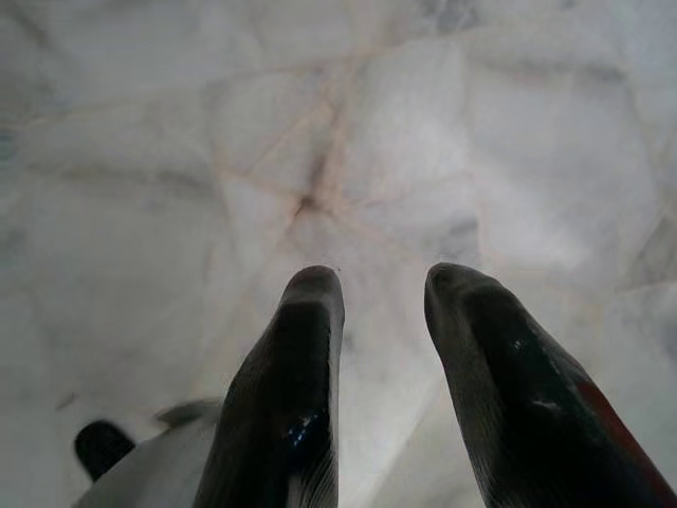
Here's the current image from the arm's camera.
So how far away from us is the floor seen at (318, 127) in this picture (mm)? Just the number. 694
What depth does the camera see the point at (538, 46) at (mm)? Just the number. 777
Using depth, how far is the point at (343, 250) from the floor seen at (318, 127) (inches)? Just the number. 8.1
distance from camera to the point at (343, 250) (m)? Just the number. 0.673
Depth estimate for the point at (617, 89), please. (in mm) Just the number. 805
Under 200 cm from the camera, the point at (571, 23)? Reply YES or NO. YES
